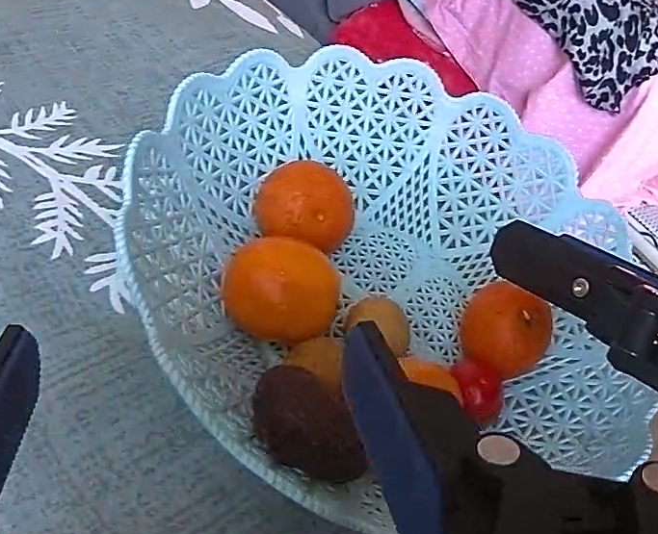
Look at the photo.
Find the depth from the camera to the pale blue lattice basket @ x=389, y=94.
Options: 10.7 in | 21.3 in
10.7 in
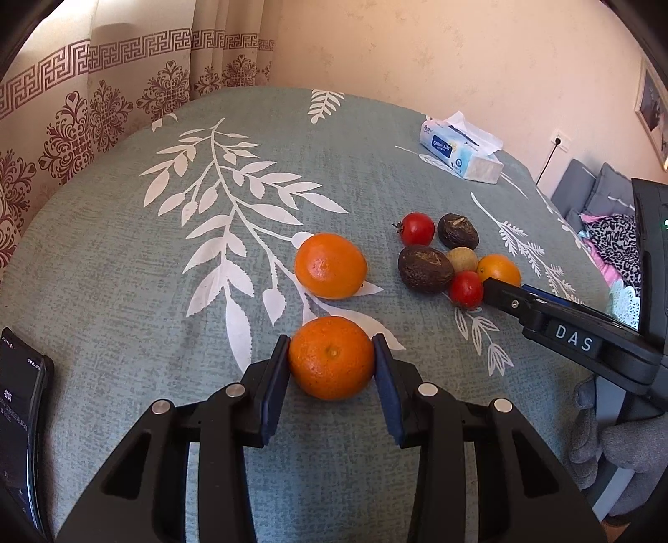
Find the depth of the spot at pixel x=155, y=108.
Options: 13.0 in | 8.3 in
13.0 in
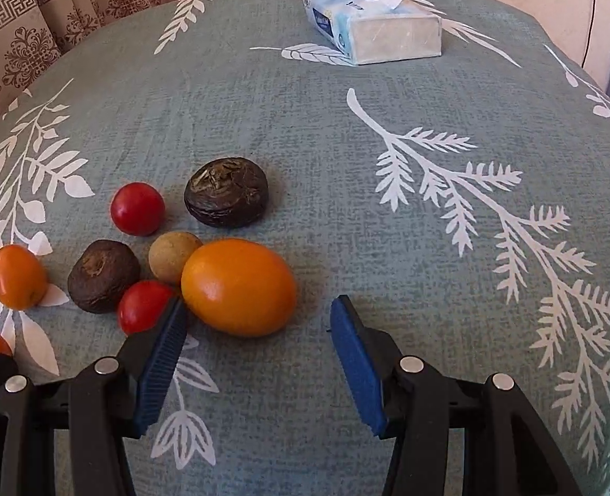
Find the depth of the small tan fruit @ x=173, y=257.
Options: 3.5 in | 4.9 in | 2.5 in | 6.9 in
4.9 in
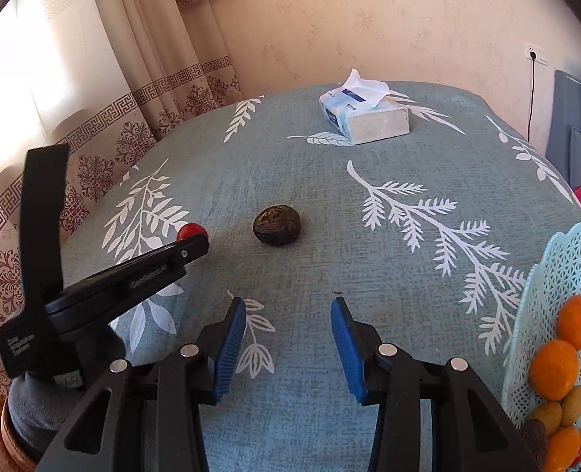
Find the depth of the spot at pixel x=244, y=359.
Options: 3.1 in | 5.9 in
5.9 in
